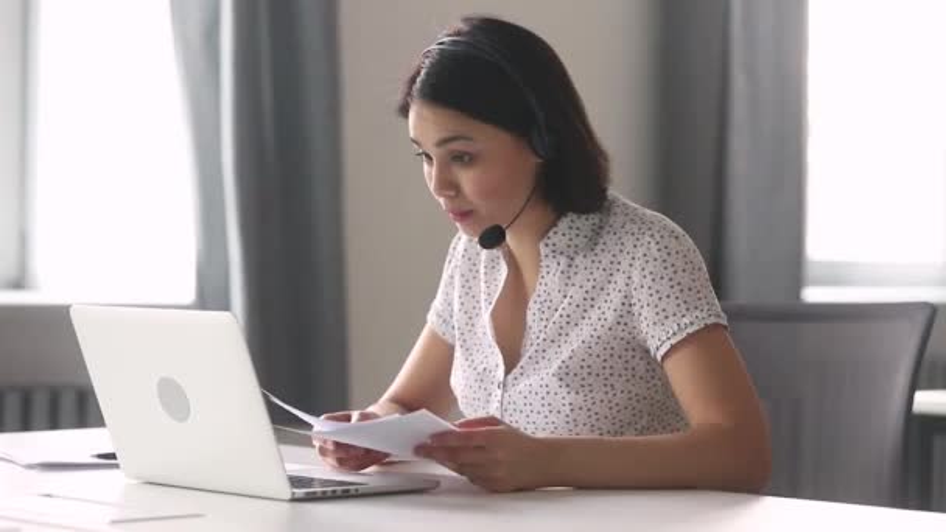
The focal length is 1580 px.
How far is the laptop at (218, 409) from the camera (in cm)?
156.3
